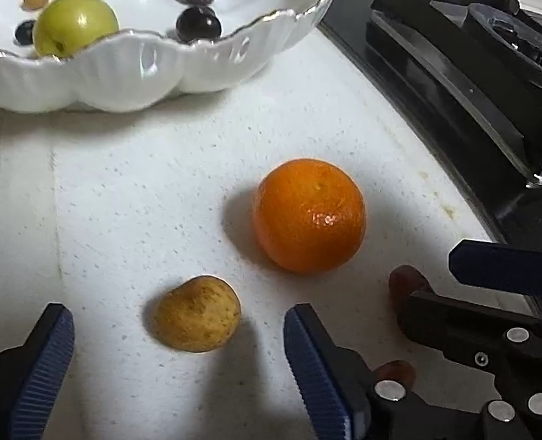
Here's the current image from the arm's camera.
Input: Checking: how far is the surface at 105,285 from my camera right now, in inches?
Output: About 5.8 in.
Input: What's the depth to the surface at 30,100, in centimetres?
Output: About 14.8 cm.
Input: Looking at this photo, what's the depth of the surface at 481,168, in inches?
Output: About 9.1 in.
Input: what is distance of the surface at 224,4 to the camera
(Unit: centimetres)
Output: About 28.2 cm.
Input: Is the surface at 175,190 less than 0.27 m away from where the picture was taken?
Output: Yes.
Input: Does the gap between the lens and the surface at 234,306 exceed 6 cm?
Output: Yes.
